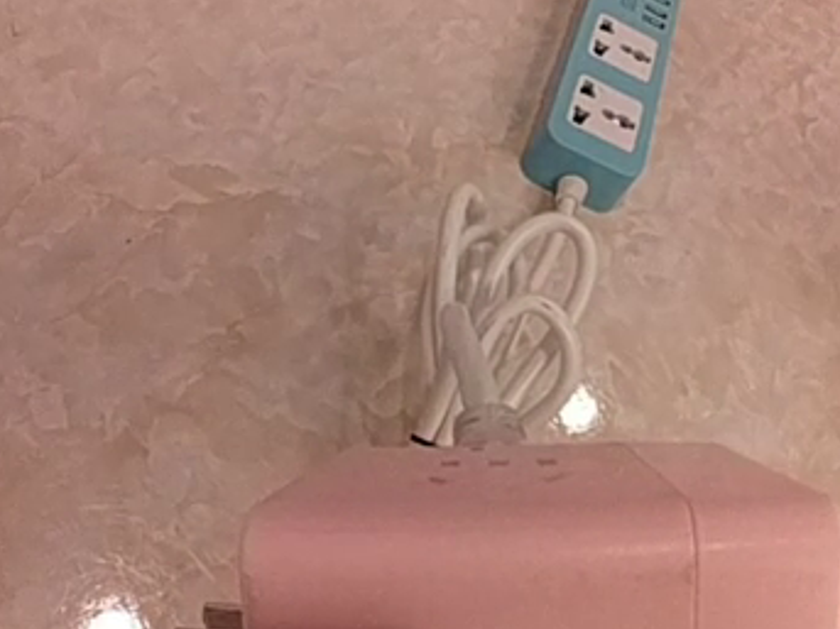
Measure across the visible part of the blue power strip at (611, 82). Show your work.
Physical span: about 5.1 cm
Endpoints: (564, 64), (660, 102)
Apparent span = sqrt((660 - 564)^2 + (102 - 64)^2) = 103 px
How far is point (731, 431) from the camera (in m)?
0.380
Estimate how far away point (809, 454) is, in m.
0.394
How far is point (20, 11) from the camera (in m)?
0.326
